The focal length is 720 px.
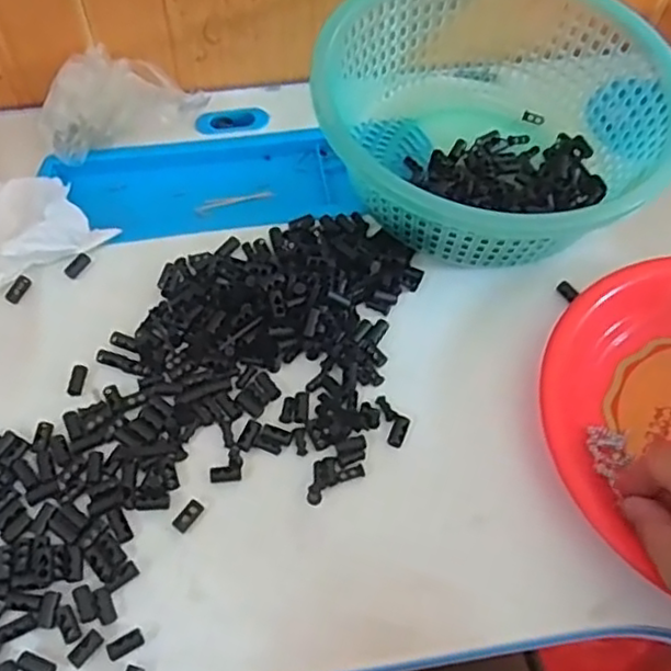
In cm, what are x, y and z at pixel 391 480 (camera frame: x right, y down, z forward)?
(3.3, 8.4, 41.9)

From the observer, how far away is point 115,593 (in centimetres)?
38.1

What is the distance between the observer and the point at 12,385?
44.6 centimetres

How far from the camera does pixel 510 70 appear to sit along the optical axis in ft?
1.950

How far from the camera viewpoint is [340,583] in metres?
0.391

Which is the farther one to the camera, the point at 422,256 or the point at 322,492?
the point at 422,256

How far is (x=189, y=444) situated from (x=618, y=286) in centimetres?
29.2

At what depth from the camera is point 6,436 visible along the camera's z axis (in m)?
0.423

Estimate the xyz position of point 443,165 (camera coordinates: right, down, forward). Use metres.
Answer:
(0.081, -0.128, 0.538)

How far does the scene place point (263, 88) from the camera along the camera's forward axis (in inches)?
23.83

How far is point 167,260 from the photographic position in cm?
49.2

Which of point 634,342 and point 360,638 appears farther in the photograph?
point 634,342

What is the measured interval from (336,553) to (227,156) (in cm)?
32.8

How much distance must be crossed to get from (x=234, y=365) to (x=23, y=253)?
0.163 meters

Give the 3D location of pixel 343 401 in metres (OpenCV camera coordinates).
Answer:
(0.005, 0.041, 0.442)

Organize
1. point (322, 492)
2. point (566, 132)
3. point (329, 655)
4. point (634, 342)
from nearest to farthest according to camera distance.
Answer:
1. point (329, 655)
2. point (322, 492)
3. point (634, 342)
4. point (566, 132)

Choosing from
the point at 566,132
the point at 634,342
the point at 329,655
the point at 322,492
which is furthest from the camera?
the point at 566,132

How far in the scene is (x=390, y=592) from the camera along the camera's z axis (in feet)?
1.273

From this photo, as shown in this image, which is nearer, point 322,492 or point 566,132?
point 322,492

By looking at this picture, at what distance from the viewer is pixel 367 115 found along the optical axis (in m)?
0.571

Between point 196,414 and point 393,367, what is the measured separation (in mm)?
126

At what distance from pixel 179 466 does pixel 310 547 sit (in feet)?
0.293

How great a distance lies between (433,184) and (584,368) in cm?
17.3
